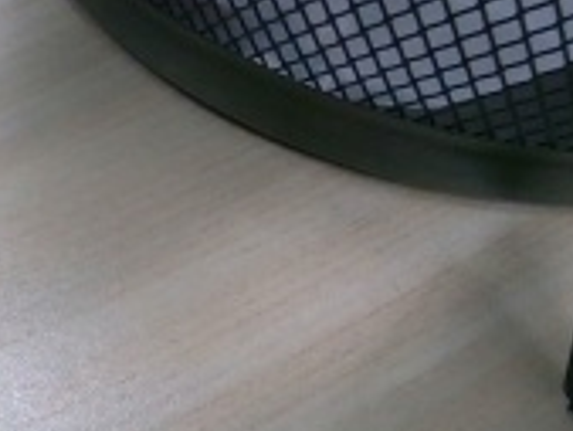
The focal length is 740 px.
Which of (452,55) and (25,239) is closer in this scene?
(25,239)

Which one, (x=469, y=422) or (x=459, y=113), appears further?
(x=459, y=113)

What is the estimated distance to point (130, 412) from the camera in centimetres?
13.0

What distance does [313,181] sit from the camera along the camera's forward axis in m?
0.161

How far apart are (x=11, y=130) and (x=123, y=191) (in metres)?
0.029

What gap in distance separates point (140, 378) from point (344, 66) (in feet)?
0.267

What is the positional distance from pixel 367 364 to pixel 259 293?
0.079 ft

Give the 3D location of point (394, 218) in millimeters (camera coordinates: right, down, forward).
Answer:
(21, 1, 160)

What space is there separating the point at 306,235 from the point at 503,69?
5.7cm

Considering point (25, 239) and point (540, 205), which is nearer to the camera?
point (25, 239)

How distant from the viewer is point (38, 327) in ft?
0.437

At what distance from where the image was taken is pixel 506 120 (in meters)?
0.168

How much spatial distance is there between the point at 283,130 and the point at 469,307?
0.167ft

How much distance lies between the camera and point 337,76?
0.546 ft

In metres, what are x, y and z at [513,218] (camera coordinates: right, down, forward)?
(0.046, 0.001, 0.167)

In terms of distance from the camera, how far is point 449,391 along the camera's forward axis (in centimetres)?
14.5

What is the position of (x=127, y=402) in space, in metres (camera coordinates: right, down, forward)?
(-0.029, 0.034, 0.131)

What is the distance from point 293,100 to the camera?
14.9 centimetres

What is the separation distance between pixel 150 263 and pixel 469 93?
79 millimetres

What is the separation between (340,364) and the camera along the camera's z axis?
0.143 meters

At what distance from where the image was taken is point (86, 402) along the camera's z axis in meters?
0.129
